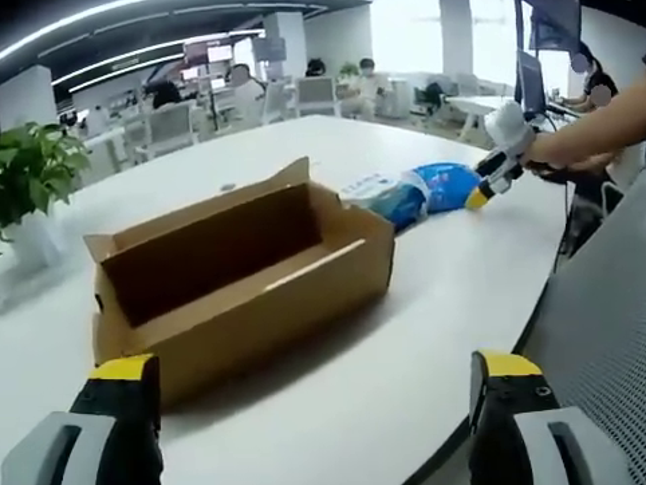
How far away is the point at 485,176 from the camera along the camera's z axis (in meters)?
0.458

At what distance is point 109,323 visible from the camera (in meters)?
0.200

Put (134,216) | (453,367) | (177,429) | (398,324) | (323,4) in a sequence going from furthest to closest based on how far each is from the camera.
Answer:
(323,4)
(134,216)
(398,324)
(453,367)
(177,429)

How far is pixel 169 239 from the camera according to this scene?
0.949 feet

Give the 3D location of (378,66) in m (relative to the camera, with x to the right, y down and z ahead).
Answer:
(1.167, -3.544, 4.880)

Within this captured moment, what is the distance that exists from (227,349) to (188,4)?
5.741 metres

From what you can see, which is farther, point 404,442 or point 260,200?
point 260,200

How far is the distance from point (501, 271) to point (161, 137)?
2403 mm

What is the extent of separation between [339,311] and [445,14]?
5.639m

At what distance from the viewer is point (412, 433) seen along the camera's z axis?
0.602 ft

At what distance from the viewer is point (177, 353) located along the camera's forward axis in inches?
7.18

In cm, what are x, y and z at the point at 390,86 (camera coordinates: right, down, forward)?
(107.5, -240.2, 384.2)

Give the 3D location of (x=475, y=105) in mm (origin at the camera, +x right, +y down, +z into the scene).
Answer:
(1208, -1060, 1809)

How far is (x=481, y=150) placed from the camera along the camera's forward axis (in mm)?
747

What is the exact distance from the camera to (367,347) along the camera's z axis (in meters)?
0.260

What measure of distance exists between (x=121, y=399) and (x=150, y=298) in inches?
10.70

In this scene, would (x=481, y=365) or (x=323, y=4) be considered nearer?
(x=481, y=365)

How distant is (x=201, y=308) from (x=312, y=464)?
0.216m

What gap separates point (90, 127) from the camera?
3.603 meters

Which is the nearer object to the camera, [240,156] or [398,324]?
[398,324]

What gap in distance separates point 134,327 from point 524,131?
0.597 metres

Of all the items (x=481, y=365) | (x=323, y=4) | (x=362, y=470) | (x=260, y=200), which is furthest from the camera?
(x=323, y=4)

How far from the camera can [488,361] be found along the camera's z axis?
8.7 cm
